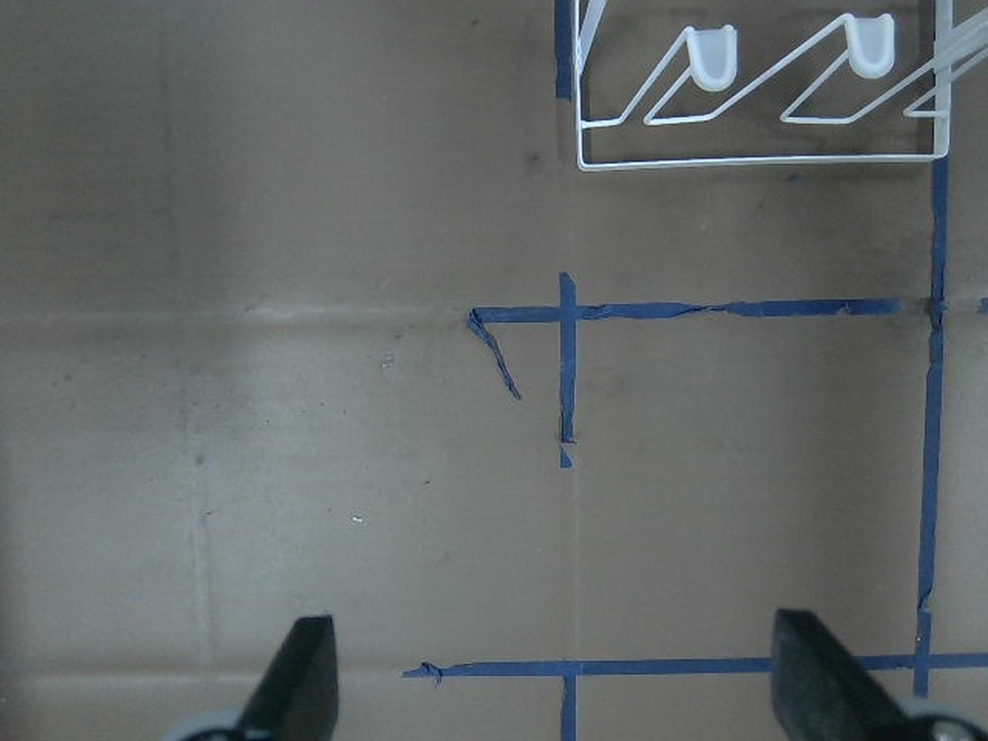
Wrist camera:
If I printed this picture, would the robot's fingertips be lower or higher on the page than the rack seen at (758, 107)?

lower

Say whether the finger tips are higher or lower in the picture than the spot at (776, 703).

higher

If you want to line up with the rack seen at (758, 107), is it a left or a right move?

right

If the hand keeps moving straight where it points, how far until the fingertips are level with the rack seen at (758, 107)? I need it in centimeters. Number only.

31.4

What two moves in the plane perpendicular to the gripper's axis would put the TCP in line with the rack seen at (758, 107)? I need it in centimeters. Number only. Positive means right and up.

(15.1, 19.0)

